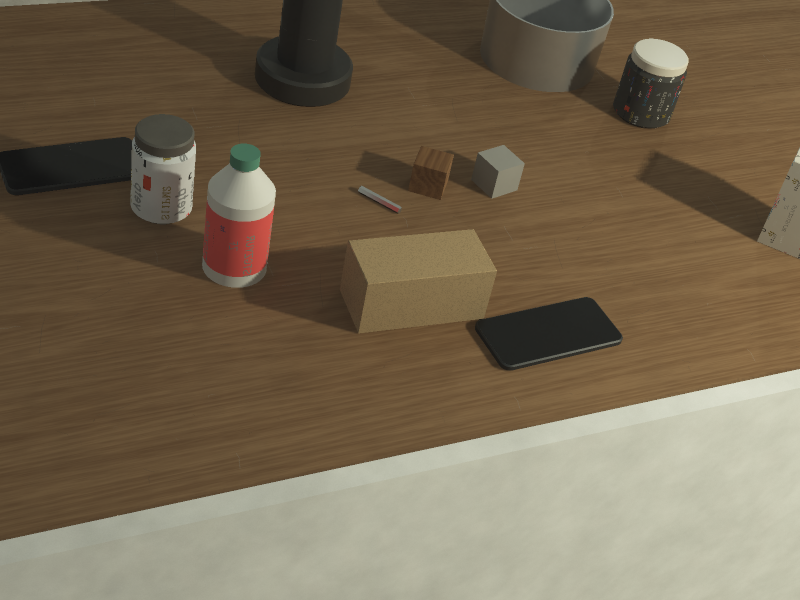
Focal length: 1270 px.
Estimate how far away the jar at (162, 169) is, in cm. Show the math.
Actual size ≈ 11.8 cm
Endpoints: (160, 223), (165, 114)
Size in pixels = √((165 − 160)² + (223 − 114)²) = 109 px
Depth = focal length × actual size / size in pixels = 1270 × 11.8 / 109 = 137.5 cm
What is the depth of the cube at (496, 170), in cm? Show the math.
Actual size ≈ 6.7 cm
Endpoints: (478, 153), (517, 189)
Size in pixels = √((517 − 478)² + (189 − 153)²) = 53 px
Depth = focal length × actual size / size in pixels = 1270 × 6.7 / 53 = 160.5 cm
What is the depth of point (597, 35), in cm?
170.7
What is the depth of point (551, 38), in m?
1.684
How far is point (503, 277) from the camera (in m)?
1.433
